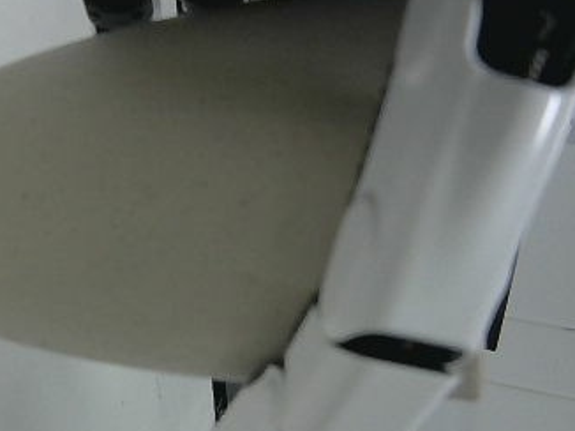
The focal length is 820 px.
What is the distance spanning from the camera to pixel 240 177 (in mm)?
112

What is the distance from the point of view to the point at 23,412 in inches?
20.47

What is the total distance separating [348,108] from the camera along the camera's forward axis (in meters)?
0.109

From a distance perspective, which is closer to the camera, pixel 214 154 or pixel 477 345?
pixel 477 345

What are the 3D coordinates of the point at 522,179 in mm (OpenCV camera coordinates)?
(23, -4, 82)

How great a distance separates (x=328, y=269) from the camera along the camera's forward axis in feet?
0.321

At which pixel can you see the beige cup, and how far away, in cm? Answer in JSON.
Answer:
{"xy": [156, 205], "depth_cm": 11.5}

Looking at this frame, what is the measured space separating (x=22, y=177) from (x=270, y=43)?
4.5 cm

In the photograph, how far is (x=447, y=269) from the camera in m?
0.086

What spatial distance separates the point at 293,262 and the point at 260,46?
3.3 cm

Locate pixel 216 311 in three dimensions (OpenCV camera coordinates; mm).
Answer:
(-10, 14, 116)

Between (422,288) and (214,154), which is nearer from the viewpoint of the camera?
(422,288)

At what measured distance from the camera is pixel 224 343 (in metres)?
0.118

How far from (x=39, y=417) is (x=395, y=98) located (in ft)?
1.693

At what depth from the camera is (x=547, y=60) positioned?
0.251ft

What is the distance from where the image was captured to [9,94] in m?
0.134

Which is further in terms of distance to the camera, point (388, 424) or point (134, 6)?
point (134, 6)
